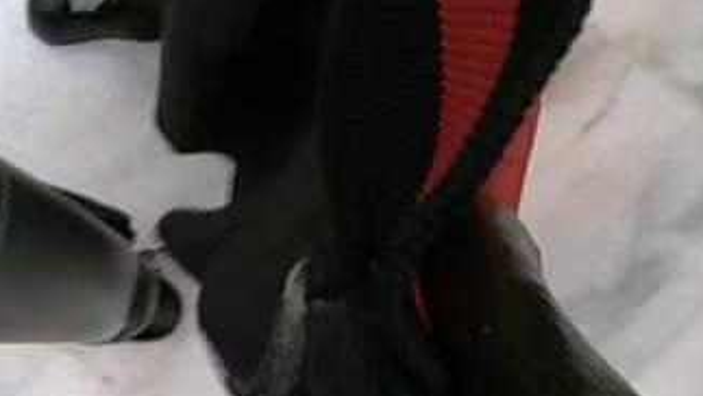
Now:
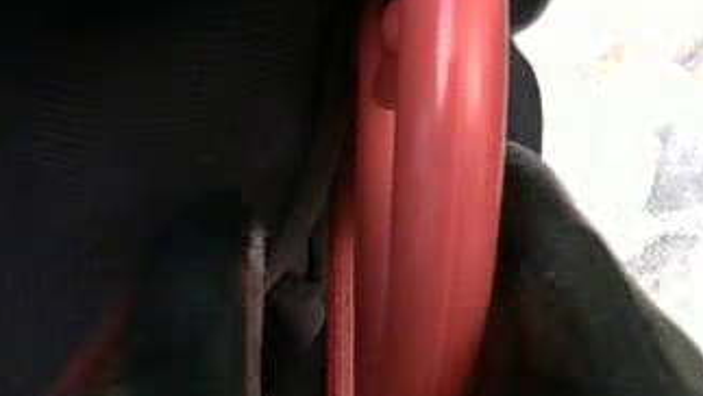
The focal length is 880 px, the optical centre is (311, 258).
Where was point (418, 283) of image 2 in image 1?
moved
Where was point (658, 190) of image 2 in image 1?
out of view
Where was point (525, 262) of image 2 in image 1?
on the gripper
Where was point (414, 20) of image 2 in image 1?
moved
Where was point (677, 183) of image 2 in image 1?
out of view
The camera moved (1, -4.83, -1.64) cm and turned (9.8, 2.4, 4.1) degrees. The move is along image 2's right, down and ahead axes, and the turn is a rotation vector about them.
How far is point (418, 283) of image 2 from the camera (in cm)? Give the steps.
In image 1: it moved, so can't triangulate
Depth by eye: about 6.8 cm
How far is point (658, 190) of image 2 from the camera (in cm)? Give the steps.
In image 1: out of view, so can't triangulate
Depth by eye: about 100.1 cm
